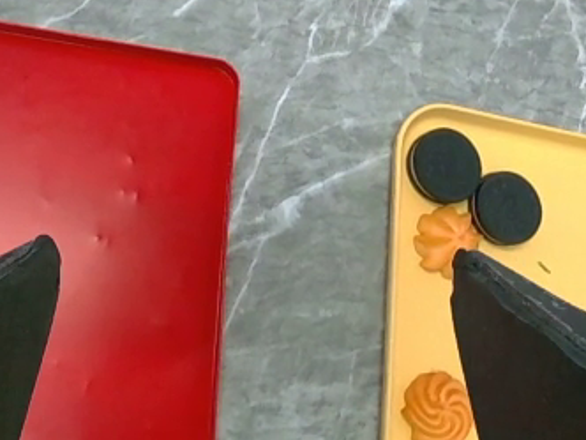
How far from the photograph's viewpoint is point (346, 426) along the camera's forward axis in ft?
1.23

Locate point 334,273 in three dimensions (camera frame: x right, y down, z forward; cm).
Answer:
(2.3, 2.9, 39.1)

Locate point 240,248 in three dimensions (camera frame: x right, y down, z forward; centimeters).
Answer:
(-2.8, 1.5, 37.8)

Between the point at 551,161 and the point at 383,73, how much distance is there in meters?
0.13

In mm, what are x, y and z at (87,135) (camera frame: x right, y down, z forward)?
(-109, -45, 363)

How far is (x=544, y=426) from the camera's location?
0.327ft

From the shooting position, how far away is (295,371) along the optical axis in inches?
14.69

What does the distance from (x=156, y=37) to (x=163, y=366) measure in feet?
0.59

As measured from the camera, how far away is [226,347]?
14.35 inches

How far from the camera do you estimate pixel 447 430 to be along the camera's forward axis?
38.0 centimetres

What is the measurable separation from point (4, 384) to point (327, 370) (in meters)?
0.27

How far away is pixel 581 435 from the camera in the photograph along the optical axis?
88 mm

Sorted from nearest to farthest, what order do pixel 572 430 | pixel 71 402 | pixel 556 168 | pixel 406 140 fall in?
pixel 572 430
pixel 71 402
pixel 406 140
pixel 556 168

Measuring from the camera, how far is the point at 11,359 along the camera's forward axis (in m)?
0.12

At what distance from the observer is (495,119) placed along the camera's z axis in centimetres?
43.5

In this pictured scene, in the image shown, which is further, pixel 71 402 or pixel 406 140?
pixel 406 140

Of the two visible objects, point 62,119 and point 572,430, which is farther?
point 62,119

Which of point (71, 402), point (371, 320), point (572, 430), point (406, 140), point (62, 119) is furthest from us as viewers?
point (406, 140)

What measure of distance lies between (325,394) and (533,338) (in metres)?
0.28

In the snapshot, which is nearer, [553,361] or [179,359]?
[553,361]

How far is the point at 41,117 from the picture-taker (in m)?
0.36

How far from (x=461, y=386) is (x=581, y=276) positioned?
11.6cm

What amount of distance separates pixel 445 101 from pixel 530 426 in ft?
1.17
